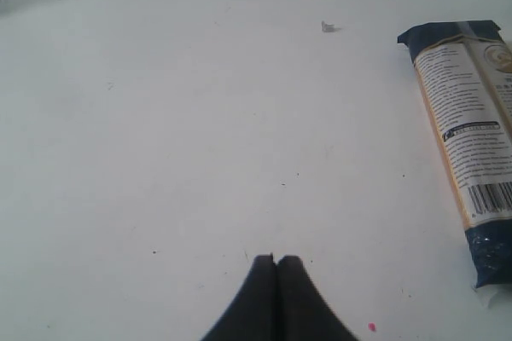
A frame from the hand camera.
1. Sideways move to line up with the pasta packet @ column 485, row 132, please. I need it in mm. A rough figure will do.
161 millimetres to the right
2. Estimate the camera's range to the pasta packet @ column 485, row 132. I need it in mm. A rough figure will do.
321 millimetres
